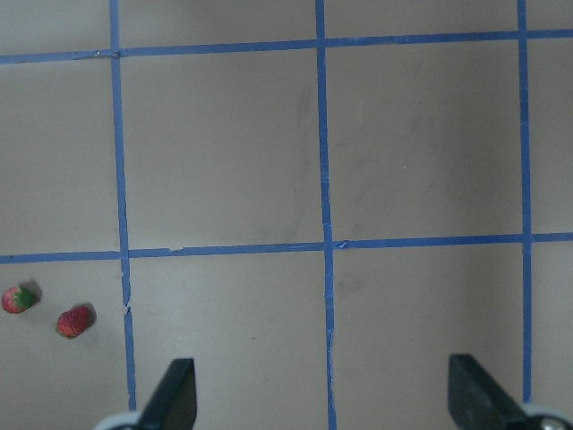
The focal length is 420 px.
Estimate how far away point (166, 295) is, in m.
0.498
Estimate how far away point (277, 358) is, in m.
0.501
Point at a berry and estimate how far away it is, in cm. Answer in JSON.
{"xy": [19, 299], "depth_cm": 47.3}
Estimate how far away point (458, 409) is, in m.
0.137
